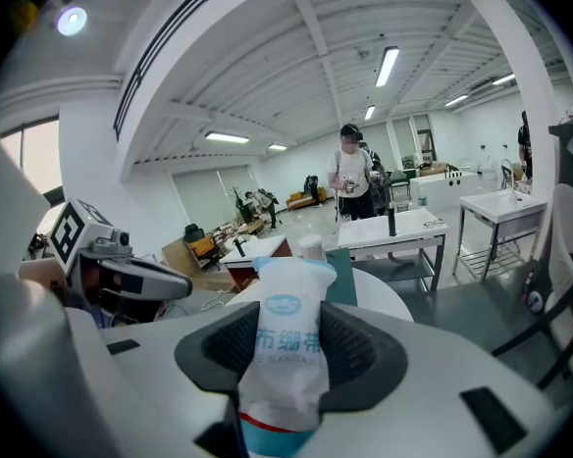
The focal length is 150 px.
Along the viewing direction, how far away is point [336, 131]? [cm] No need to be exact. 521 centimeters or so.
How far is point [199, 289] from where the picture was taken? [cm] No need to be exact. Depth: 225 centimeters.
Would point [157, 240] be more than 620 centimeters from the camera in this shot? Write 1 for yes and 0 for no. 0
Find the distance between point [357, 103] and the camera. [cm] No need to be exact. 342 centimeters from the camera.
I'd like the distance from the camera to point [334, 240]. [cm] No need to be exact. The depth is 289 centimeters.
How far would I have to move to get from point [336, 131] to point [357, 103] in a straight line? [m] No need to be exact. Somewhere around 1.80 meters.
